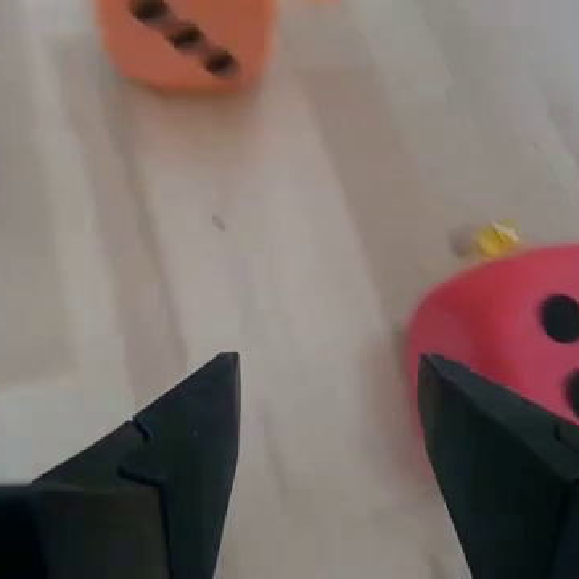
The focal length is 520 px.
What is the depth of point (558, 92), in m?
0.316
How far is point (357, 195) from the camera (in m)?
0.272
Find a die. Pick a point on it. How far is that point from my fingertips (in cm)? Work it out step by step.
Where the fingertips would meet: pixel (337, 374), depth ≈ 10.9 cm
Die: pixel (187, 45), depth ≈ 24.7 cm
Forward = object depth - fingertip depth = 24.7 - 10.9 = 13.8 cm
Right of the fingertips ≈ -5.8 cm
Down from the fingertips ≈ -13.2 cm
Total distance = sqrt(forward^2 + right^2 + down^2) = sqrt(13.8^2 + (-5.8)^2 + (-13.2)^2) = 20.0 cm
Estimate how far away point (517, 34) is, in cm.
32.9
